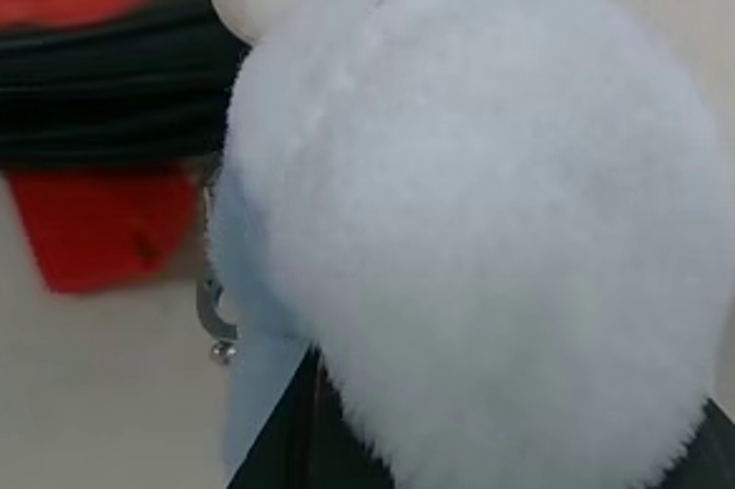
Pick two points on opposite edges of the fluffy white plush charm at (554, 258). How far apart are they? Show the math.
Actual size ≈ 3.1 cm
Opposite edges: (327, 365), (731, 176)
Size in pixels = √((731 − 327)² + (365 − 176)²) = 446 px
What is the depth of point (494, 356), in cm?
6.1
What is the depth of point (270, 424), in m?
0.071
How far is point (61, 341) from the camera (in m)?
0.147
